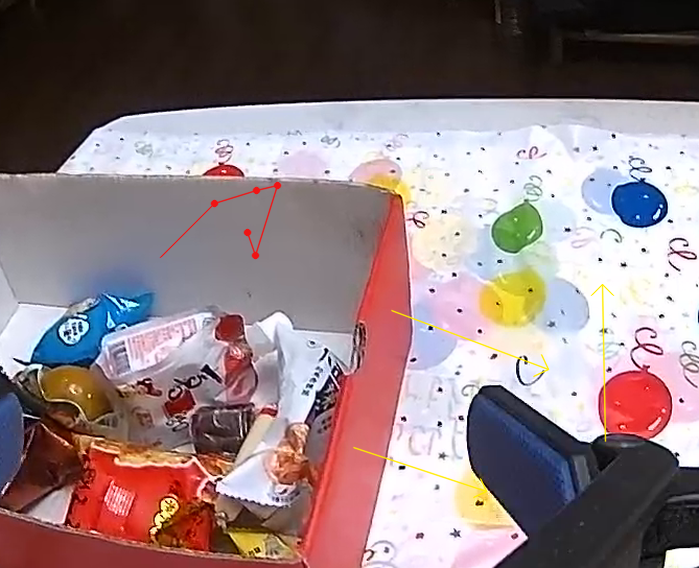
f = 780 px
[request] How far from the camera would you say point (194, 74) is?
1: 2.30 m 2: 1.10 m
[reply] 1: 2.30 m
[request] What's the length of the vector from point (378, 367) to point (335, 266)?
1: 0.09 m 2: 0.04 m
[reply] 1: 0.09 m
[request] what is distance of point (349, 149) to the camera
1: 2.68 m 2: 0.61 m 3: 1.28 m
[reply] 2: 0.61 m
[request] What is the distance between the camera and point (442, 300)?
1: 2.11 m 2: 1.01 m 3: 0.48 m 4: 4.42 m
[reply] 3: 0.48 m
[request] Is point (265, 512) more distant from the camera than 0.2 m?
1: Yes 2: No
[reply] 1: Yes
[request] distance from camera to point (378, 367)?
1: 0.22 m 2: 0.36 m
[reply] 2: 0.36 m
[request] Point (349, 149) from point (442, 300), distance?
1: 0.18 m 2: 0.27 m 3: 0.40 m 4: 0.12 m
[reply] 1: 0.18 m
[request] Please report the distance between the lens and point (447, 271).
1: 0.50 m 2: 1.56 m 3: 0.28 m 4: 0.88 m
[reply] 1: 0.50 m
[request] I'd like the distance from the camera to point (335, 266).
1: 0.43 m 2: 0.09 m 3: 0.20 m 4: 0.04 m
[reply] 1: 0.43 m
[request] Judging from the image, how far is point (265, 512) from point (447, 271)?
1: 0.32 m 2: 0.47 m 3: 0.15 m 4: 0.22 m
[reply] 4: 0.22 m
